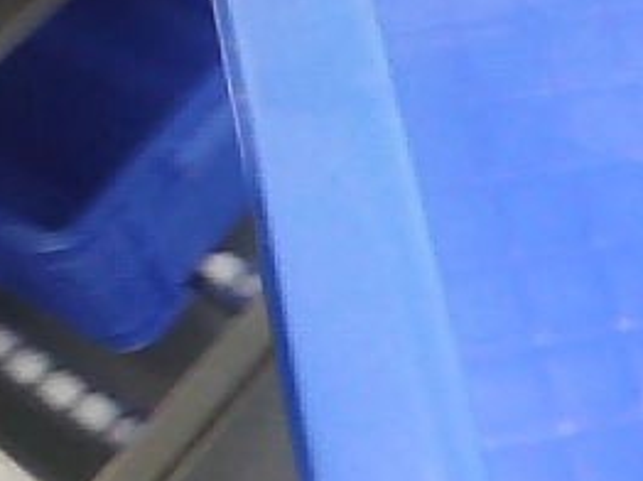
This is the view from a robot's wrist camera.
Depth of point x=384, y=20 from the viewer?
=> 0.315 m
What distance is there between point x=295, y=121 and point x=403, y=30?
=> 0.196 m
Depth to point x=499, y=173, please.
=> 0.285 m
Estimate the camera's range to point x=403, y=30.
=> 0.312 m
Please verify whether the lens is less than 0.2 m from point x=295, y=121. True or false?
=> True
